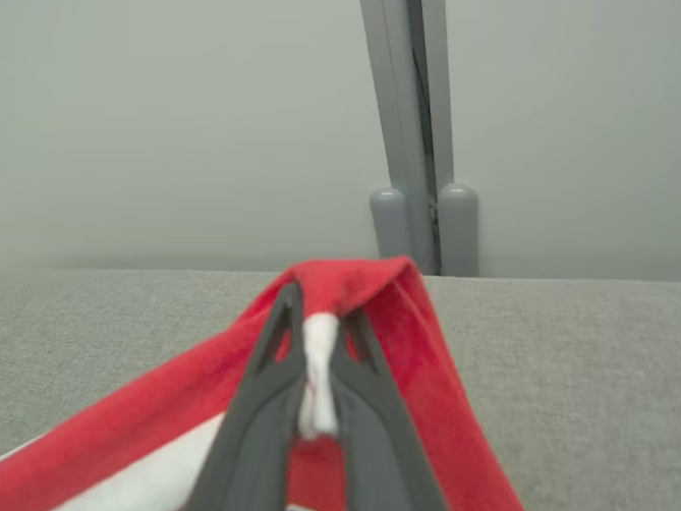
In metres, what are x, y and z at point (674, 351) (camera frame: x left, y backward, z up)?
(-0.142, -0.214, -0.041)

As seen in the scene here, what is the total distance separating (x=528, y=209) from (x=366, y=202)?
164mm

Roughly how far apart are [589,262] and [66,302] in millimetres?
490

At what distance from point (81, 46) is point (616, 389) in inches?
20.93

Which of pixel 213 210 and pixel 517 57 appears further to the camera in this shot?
pixel 213 210

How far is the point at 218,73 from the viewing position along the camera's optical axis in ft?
1.561

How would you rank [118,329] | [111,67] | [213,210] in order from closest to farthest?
1. [118,329]
2. [111,67]
3. [213,210]

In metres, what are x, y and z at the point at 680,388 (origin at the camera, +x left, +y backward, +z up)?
(-0.134, -0.198, -0.053)

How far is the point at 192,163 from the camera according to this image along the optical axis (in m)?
0.555

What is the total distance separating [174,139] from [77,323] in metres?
0.300

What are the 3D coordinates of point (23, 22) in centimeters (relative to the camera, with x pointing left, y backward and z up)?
(31.3, -48.1, 23.1)

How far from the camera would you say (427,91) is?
44.9 cm

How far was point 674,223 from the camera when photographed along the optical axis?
0.479m

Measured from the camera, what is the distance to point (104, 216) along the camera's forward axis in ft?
2.126

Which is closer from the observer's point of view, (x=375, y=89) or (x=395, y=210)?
(x=375, y=89)

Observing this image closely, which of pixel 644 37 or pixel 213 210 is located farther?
pixel 213 210

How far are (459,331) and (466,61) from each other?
27.6 centimetres

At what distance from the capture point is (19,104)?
0.550 meters

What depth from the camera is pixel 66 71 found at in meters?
0.509

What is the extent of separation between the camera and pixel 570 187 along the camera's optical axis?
1.571 ft

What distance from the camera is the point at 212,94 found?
49.1 cm

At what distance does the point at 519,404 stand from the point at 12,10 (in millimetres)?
565

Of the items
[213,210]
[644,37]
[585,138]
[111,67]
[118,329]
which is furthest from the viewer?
[213,210]
